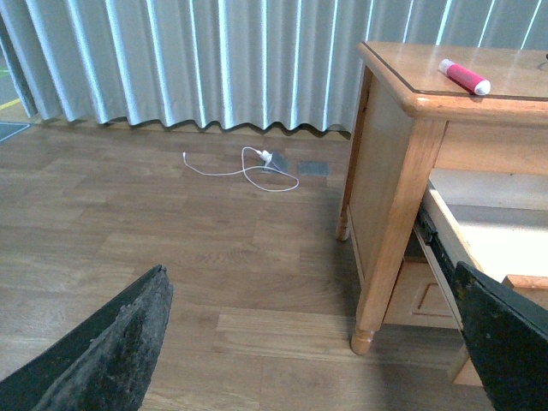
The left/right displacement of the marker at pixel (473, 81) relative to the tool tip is 20.3 centimeters right.
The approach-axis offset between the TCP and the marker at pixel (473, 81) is 30.2 centimeters.
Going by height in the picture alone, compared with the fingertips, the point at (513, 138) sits higher.
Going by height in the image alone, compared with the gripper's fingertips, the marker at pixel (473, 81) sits higher.
